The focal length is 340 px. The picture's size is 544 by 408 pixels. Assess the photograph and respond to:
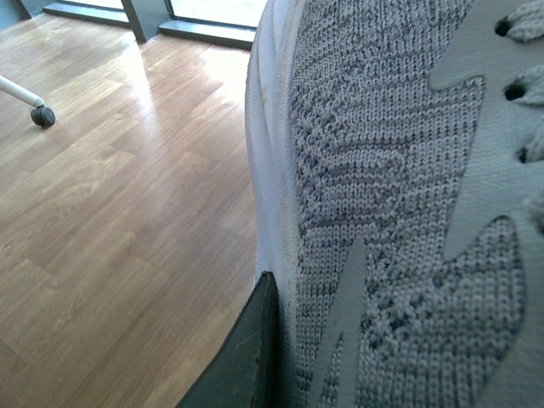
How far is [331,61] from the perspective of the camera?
89 millimetres

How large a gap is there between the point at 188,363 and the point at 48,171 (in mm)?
672

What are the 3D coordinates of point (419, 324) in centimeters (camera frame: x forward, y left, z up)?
(6.1, -2.7, -2.1)

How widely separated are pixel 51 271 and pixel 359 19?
30.55 inches

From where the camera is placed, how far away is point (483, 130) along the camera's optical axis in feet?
0.21

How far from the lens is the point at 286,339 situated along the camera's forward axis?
78mm

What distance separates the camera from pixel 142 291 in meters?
0.63

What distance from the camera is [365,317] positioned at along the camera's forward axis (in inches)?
2.64

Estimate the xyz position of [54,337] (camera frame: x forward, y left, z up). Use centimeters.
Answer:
(59.3, 38.3, -22.7)

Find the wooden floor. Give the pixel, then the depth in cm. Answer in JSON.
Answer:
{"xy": [111, 213], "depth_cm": 76.3}

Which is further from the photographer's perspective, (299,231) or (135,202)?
(135,202)

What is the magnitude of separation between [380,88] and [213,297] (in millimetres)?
567

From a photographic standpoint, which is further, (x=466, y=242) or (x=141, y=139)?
(x=141, y=139)

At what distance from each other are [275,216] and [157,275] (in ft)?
1.99

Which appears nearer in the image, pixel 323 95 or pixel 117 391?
pixel 323 95

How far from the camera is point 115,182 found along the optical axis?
828 mm

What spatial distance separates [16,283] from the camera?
2.207ft

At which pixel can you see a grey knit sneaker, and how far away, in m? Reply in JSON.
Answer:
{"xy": [382, 213], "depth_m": 0.071}

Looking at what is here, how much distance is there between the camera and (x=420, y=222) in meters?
0.07
